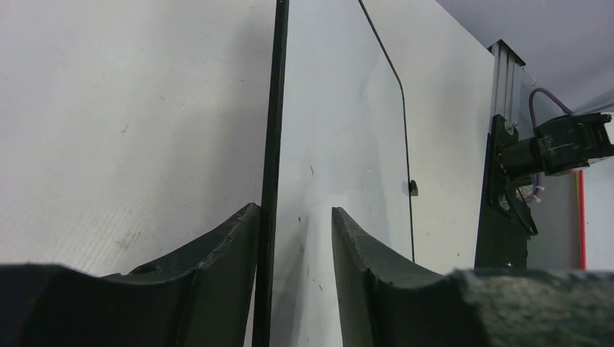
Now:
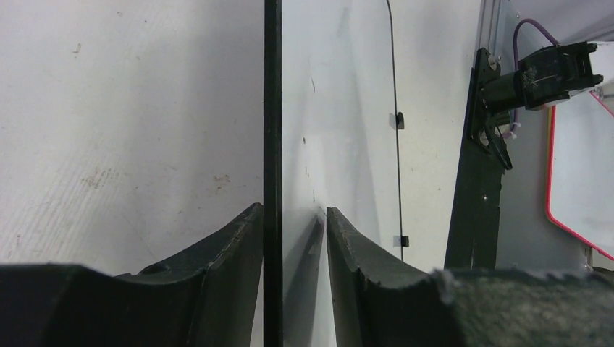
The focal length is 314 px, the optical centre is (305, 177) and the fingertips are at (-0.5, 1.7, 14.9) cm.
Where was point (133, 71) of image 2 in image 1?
[168, 145]
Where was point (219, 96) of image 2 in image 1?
[240, 165]
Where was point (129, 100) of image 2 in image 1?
[162, 171]
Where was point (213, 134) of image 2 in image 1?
[233, 200]
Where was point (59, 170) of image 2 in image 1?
[96, 233]
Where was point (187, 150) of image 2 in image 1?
[208, 215]
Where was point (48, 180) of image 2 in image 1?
[87, 242]
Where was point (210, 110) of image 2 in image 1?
[231, 179]
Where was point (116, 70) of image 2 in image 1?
[154, 145]
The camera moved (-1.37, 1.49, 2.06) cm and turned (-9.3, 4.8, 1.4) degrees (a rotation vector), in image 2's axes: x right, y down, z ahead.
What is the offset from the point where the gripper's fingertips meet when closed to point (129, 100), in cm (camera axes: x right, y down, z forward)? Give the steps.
In image 1: (162, 171)
Lens distortion: small
Corrected for the turn = (162, 171) rotated by (9.3, -4.8, -1.4) degrees = (125, 122)
Parallax in y = 122 − 100 = 22 px
Pixels from centre = 122 − 177 = -55 px
Depth = (focal length × move down − pixels from centre × move ahead) ÷ parallax = (314 × 1.49 − (-55) × 2.06) ÷ 22 = (467.86 − (-113.3)) ÷ 22 = 581.16 ÷ 22 = 26.4 cm
Right of the camera ≈ -15.0 cm
Down from the camera ≈ -6.5 cm
Offset = (right, down, depth) − fingertips = (-15.0, -6.5, 26.4) − (-0.5, 1.7, 14.9) = (-14.5, -8.2, 11.5) cm
Would closing now pinch that exact spot? no
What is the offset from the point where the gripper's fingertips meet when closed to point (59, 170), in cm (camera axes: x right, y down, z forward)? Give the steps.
In image 1: (96, 233)
Lens distortion: small, but the parallax is too slight for a reliable depth
Estimated depth ≈ 22.7 cm
Right of the camera ≈ -18.1 cm
Down from the camera ≈ -0.5 cm
Offset = (right, down, depth) − fingertips = (-18.1, -0.5, 22.7) − (-0.5, 1.7, 14.9) = (-17.6, -2.2, 7.8) cm
Would closing now pinch that exact spot? no
